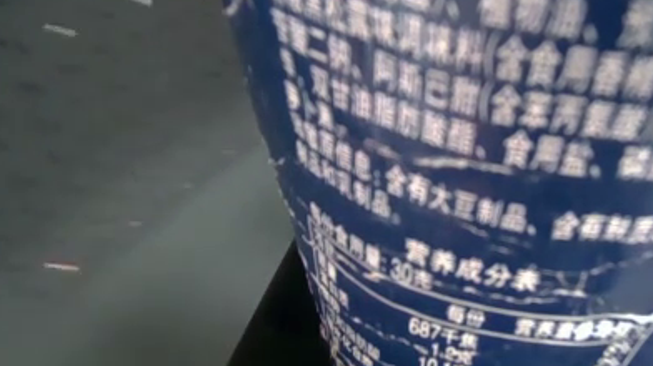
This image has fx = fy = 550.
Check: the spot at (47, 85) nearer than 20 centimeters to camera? No.
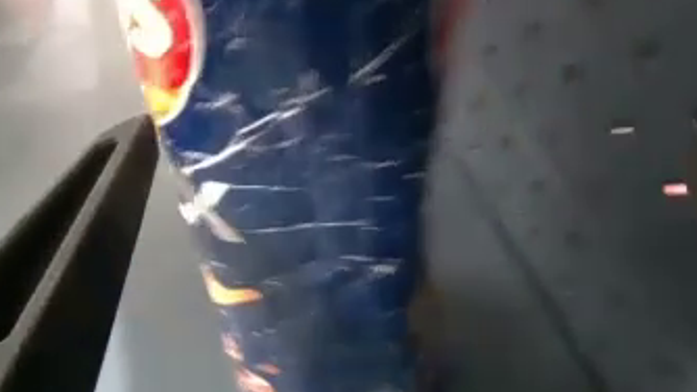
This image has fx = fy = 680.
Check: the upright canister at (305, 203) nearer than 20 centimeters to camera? Yes.
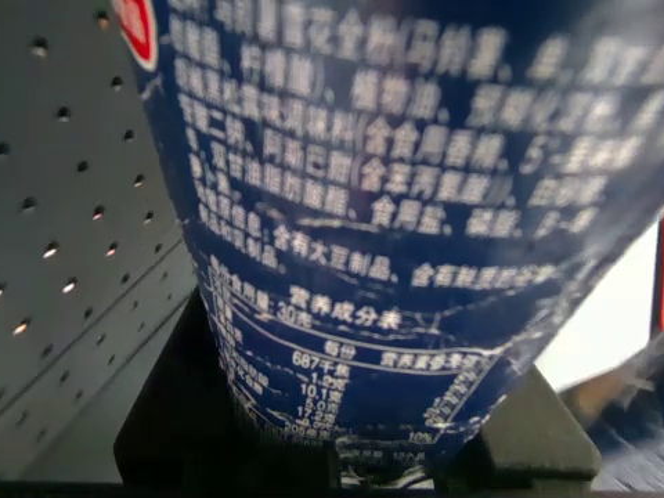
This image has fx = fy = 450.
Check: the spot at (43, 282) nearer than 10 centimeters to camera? No.
